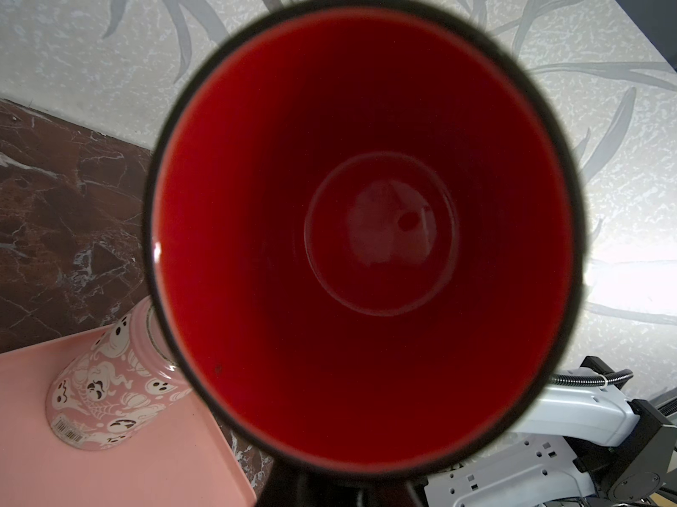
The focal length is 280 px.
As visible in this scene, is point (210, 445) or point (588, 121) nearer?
point (210, 445)

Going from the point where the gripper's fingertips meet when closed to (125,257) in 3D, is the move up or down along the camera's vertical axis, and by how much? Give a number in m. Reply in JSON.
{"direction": "up", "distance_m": 0.044}

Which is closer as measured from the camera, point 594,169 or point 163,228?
point 163,228

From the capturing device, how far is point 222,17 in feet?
1.640

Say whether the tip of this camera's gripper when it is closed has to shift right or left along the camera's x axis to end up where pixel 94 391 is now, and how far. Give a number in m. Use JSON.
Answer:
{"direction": "left", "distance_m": 0.194}

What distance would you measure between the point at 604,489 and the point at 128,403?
1.604ft

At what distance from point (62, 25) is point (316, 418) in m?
0.579

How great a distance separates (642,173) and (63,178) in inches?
40.49

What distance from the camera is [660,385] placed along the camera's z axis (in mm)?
587

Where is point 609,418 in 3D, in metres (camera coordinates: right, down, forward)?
(0.283, 0.162, 0.290)

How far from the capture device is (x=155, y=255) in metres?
0.065

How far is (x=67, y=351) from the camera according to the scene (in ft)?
0.913

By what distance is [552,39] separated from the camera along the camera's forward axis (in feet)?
2.018

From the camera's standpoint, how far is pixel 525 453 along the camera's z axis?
359mm

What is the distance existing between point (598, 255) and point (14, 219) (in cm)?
96.1

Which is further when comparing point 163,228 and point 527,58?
point 527,58

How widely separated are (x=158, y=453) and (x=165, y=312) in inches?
12.77

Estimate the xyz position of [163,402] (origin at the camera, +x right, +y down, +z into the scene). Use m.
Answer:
(-0.145, 0.116, 0.241)

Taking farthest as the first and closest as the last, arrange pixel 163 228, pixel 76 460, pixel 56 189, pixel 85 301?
1. pixel 56 189
2. pixel 85 301
3. pixel 76 460
4. pixel 163 228

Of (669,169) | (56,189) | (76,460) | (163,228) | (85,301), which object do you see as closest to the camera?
(163,228)

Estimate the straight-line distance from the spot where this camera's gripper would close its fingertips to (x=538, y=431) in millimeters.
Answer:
326

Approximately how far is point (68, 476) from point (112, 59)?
520mm

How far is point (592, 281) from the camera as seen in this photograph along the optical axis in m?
0.612

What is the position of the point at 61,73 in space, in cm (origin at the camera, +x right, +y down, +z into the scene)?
(-40.6, -24.8, 42.6)

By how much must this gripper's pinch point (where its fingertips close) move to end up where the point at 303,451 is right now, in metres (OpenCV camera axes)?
(-0.009, -0.013, -0.038)

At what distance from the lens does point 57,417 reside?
238mm

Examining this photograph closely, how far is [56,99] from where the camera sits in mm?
448
